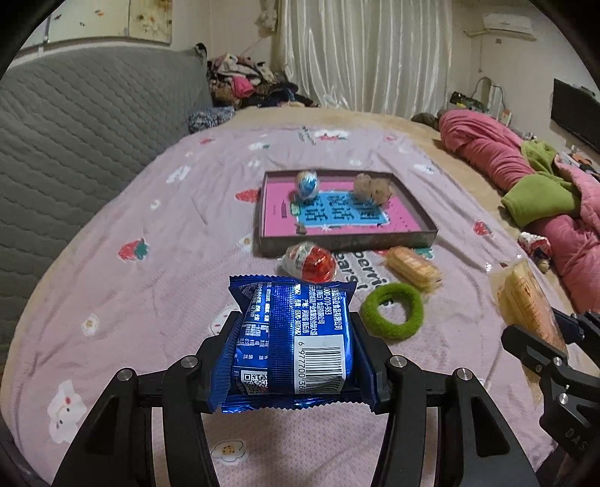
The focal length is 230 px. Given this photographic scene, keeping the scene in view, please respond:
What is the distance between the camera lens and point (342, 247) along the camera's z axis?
0.354 meters

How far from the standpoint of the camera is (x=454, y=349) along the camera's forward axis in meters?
0.214

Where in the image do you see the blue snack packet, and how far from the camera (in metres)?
(293, 337), 0.098 metres

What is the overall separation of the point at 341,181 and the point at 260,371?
49.7cm

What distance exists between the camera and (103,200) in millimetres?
490

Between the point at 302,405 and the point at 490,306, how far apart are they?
334mm

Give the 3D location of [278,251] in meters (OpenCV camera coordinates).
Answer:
(-0.028, -0.008, 0.347)

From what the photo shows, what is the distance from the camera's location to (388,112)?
2279 mm

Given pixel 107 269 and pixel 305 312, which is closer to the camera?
pixel 305 312

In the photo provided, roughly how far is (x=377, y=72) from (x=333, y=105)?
29.35 inches

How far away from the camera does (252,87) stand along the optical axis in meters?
1.430

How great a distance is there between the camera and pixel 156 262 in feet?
1.045

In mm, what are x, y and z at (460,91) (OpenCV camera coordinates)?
(2285, -2309, 1974)

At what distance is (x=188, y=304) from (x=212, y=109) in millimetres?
1429

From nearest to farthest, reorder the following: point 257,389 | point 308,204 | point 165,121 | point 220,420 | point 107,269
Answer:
point 257,389, point 220,420, point 107,269, point 308,204, point 165,121

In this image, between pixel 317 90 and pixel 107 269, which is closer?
pixel 107 269

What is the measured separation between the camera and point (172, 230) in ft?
1.238

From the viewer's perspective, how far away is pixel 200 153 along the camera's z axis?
0.653 m
